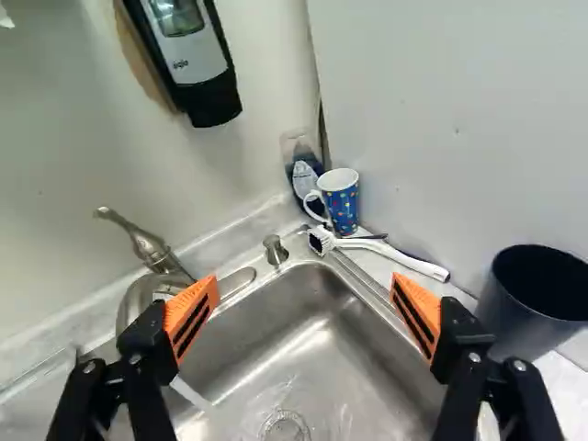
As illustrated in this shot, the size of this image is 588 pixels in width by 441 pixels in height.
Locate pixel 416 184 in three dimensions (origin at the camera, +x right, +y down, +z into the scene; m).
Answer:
(0.185, -0.073, 0.355)

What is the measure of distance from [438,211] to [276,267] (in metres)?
0.347

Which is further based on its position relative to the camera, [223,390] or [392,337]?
[223,390]

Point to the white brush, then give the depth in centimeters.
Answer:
(391,250), 44.9 centimeters

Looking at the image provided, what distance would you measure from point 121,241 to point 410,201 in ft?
1.834

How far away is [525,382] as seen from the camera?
9.1cm

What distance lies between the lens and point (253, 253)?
57.4cm

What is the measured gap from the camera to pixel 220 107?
33.7cm

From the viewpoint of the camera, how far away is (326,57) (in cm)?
38.7

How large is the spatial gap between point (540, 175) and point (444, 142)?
107 millimetres

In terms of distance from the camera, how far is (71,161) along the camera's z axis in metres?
0.344

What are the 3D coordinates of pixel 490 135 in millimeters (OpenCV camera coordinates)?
(207, -104, 239)

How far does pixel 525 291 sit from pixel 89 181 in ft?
2.147

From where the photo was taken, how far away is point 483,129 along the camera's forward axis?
0.241 meters

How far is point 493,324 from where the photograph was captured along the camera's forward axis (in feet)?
0.764

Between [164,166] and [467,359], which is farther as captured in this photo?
[164,166]

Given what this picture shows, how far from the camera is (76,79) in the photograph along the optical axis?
30.5cm

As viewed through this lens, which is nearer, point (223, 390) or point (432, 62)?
point (432, 62)

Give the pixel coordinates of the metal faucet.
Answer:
[141, 299]

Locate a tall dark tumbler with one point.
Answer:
(519, 322)
